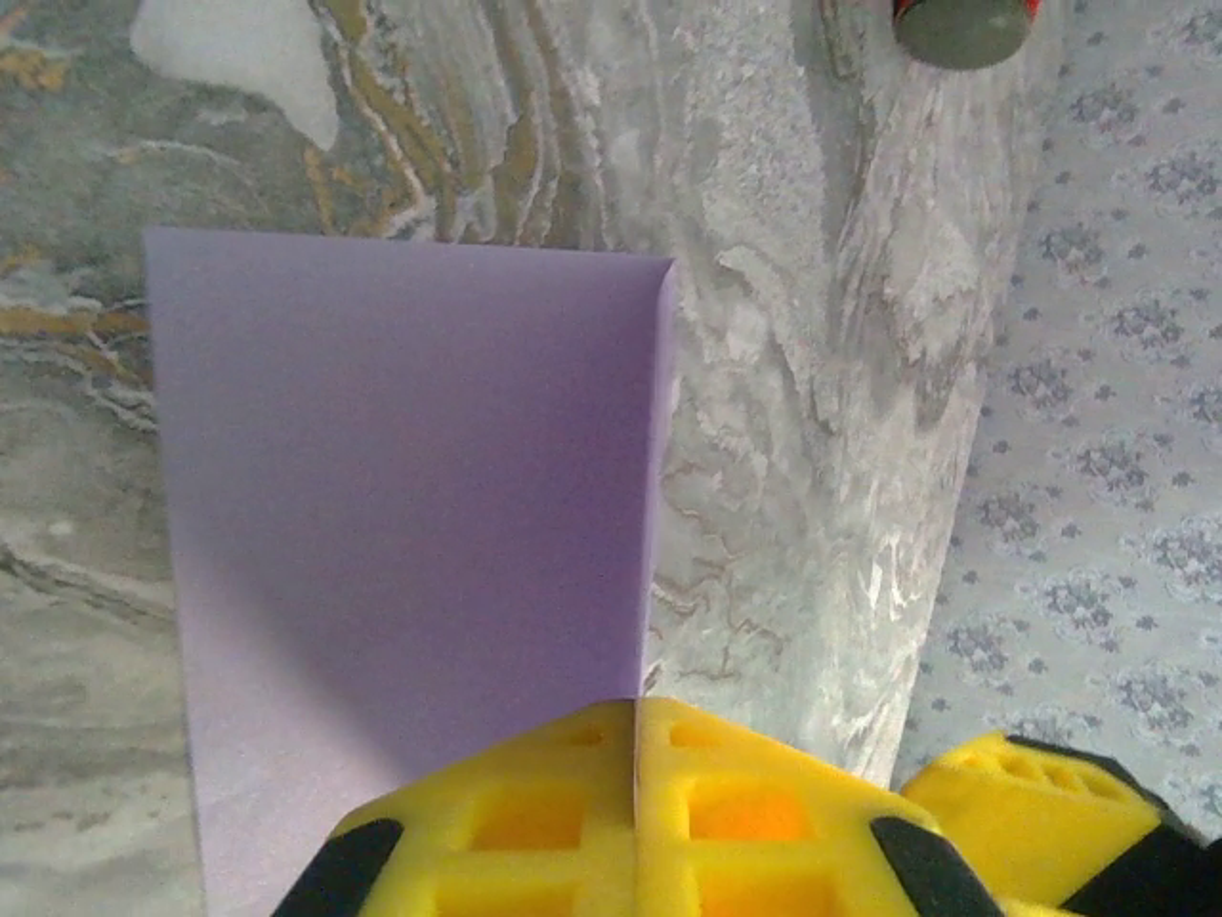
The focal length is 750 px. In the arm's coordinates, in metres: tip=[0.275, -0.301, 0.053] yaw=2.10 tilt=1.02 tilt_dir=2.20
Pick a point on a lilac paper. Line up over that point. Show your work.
Lilac paper: pixel (413, 438)
Where the gripper would land: (427, 653)
Error right in the picture ~ 0.001 m
Error up in the picture ~ 0.033 m
Picture right, in the arm's axes = (cos(yaw), sin(yaw)) = (cos(2.10), sin(2.10)) = (-0.505, 0.863)
Picture up, in the arm's axes = (-sin(yaw), cos(yaw)) = (-0.863, -0.505)
Move = error right * picture right + error up * picture up = 0.001 * (-0.505, 0.863) + 0.033 * (-0.863, -0.505) = (-0.029, -0.016) m
New position = tip + move = (0.275, -0.301) + (-0.029, -0.016) = (0.246, -0.317) m
Distance to move = sqrt((-0.029)**2 + (-0.016)**2) = 0.033 m
Lined up already (within 0.02 m)? 0.033 >= 0.02, so no
